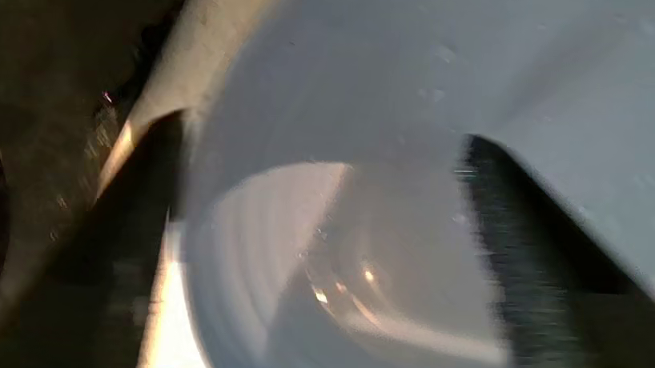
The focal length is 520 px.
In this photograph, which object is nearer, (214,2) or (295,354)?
(214,2)

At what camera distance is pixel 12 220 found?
138mm

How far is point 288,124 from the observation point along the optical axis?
14.5 cm

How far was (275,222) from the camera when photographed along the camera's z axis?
0.154m

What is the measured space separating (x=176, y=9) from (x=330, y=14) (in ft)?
0.128

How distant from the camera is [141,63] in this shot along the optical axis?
0.125 m

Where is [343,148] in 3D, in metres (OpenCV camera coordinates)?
(0.004, -0.010, 0.149)

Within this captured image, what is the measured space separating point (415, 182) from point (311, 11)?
0.191ft

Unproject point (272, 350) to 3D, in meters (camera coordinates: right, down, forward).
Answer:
(-0.018, 0.054, 0.169)

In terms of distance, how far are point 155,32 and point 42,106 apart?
37mm

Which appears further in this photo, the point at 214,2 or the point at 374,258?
the point at 374,258

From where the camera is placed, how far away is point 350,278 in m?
0.166

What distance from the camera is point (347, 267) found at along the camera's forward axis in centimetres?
16.5

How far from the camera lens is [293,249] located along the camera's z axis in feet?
0.520

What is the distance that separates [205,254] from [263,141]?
0.121ft

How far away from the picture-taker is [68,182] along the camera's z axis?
137 mm

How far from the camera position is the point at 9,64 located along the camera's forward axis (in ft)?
0.396

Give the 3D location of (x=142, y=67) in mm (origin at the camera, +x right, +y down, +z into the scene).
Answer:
(-47, -29, 125)

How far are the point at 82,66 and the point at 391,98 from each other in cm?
8.3

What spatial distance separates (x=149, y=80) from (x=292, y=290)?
0.078 meters
